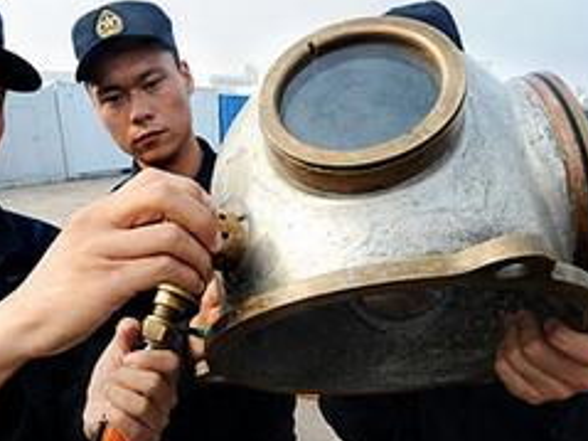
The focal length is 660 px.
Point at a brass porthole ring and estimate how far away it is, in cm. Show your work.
Position in the image: (389, 149)
Edges: (271, 151), (461, 65)
Apparent span = sqrt((461 - 271)^2 + (151 - 65)^2) = 209 px
Actual span ≈ 15.1 cm
Depth = focal length * actual span / apparent span = 660 * 15.1 / 209 = 47.7 cm
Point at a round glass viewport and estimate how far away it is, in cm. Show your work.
Position in the image: (357, 97)
Edges: (281, 117), (436, 80)
Apparent span = sqrt((436 - 281)^2 + (117 - 80)^2) = 159 px
Actual span ≈ 12.6 cm
Depth = focal length * actual span / apparent span = 660 * 12.6 / 159 = 52.3 cm
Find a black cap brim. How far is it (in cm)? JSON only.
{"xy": [6, 57], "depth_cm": 77.7}
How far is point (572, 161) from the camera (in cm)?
53.1
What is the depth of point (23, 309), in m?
0.485
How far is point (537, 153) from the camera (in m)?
0.535
